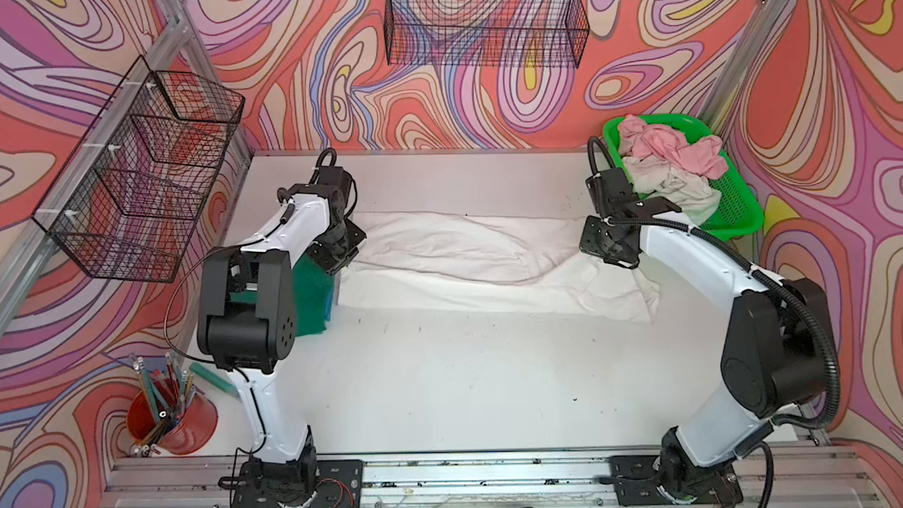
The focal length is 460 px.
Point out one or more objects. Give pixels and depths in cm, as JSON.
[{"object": "red pen cup", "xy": [191, 432], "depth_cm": 78.6}, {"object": "pink t shirt", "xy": [704, 156], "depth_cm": 112.8}]
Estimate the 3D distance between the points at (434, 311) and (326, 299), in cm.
22.1
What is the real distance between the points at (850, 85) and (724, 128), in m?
0.371
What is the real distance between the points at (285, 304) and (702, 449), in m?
0.575
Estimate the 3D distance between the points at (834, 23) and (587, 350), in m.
0.732
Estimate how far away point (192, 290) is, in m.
1.021
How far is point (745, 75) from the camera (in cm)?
106.9
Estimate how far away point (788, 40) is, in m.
0.949
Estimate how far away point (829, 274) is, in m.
0.816
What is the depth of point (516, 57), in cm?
109.3
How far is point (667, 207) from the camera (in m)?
0.661
